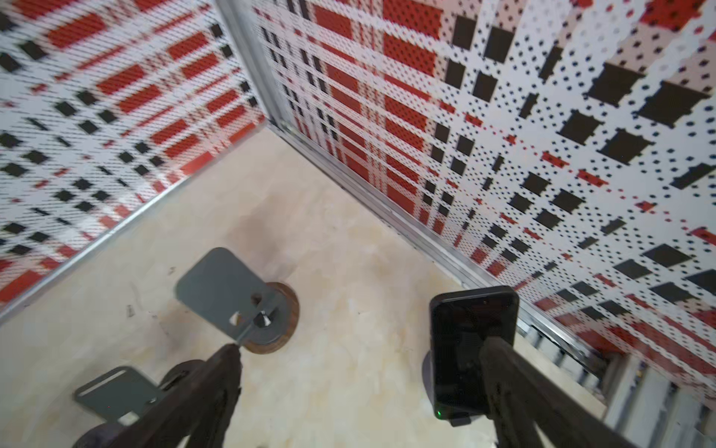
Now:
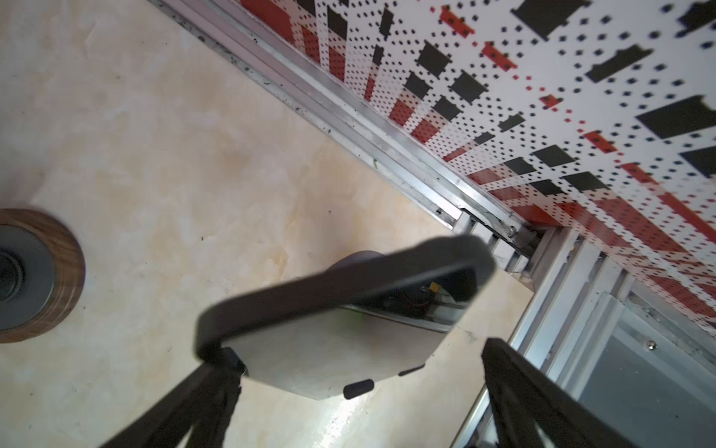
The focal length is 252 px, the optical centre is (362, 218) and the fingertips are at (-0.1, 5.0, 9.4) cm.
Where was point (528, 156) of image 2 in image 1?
[569, 288]
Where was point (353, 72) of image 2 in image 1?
[448, 231]
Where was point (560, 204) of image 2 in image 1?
[609, 328]
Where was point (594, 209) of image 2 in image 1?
[634, 332]
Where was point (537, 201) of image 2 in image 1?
[592, 326]
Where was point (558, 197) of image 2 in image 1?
[604, 321]
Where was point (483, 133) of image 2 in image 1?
[536, 271]
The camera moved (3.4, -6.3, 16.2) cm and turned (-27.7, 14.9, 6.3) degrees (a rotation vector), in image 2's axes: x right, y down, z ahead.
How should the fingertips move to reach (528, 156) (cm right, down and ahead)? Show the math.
In image 1: (569, 288)
Lens distortion: small
Corrected for the turn = (569, 288) rotated by (27.7, -14.9, -6.3) degrees = (476, 145)
Disparity in x = 476 - 528 = -52 px
Pixels from centre = 476 - 362 = 114 px
Depth = (focal length · move right - pixels from centre · move ahead) / disparity = (252 · 3.4 - 114 · 16.2) / (-52) = (856.8 - 1846.8) / (-52) = -990 / (-52) = 19.0 cm
Right of the camera ≈ 12.5 cm
Down from the camera ≈ -4.4 cm
From the fingertips = (right, down, depth) - fingertips = (12.5, -4.4, 19.0) - (-0.1, 5.0, 9.4) = (12.6, -9.4, 9.6) cm
Between the fingers? no
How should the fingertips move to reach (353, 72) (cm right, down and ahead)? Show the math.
In image 1: (448, 231)
Lens distortion: small, but non-square pixels can throw off triangulation
Estimated depth ≈ 24.6 cm
Right of the camera ≈ -0.9 cm
Down from the camera ≈ -13.3 cm
From the fingertips = (right, down, depth) - fingertips = (-0.9, -13.3, 24.6) - (-0.1, 5.0, 9.4) = (-0.8, -18.3, 15.2) cm
Between the fingers? no
